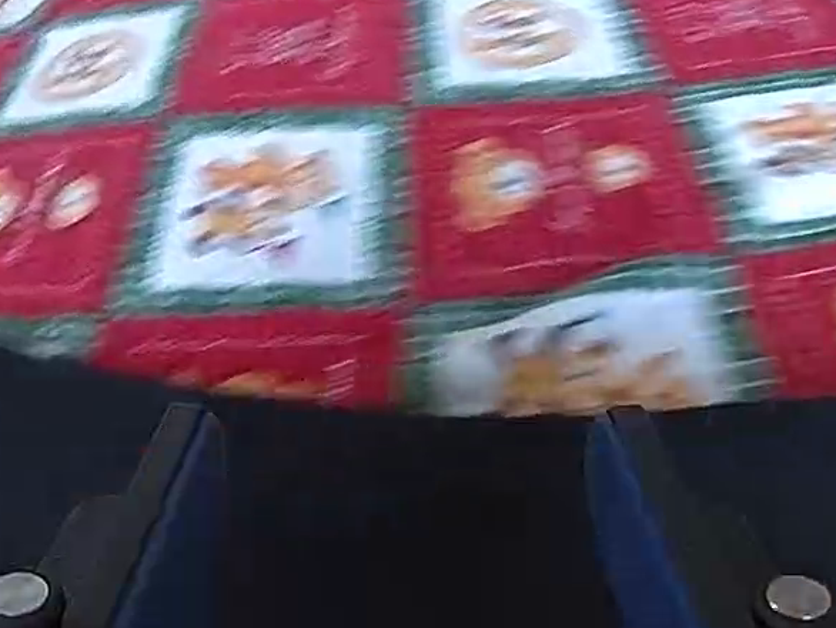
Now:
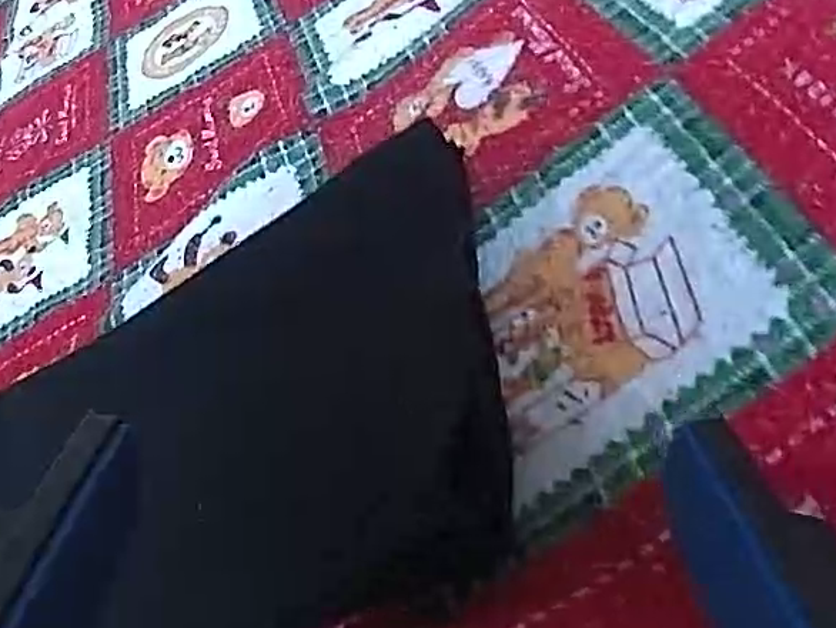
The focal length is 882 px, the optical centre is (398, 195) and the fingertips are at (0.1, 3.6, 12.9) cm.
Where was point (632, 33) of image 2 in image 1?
out of view
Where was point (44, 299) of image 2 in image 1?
[289, 284]
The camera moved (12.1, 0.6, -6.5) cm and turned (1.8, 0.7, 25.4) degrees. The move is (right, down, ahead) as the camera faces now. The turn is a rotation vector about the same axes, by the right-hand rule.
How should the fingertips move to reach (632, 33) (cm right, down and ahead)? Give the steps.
Match in image 1: out of view, so can't triangulate
Depth by eye ≈ 23.3 cm
Right of the camera ≈ 6.4 cm
Down from the camera ≈ -4.5 cm
Offset = (right, down, depth) - fingertips = (6.4, -4.5, 23.3) - (0.1, 3.6, 12.9) = (6.3, -8.1, 10.4) cm
Between the fingers? no
